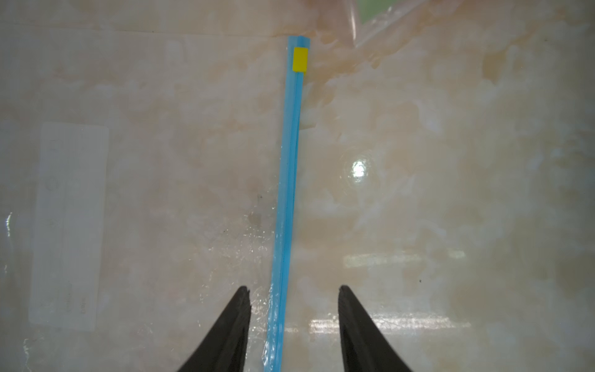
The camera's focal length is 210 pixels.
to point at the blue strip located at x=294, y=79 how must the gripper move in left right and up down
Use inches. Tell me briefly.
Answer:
0.0 inches to the left and 3.2 inches up, roughly.
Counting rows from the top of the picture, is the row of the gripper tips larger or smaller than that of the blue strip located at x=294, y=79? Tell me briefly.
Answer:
The row number is larger for the gripper tips.
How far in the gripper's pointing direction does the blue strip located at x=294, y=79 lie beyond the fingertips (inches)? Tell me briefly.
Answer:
The blue strip located at x=294, y=79: 3.5 inches.
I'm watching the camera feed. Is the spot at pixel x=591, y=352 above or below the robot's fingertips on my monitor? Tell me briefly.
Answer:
The spot at pixel x=591, y=352 appears below the robot's fingertips in the photo.
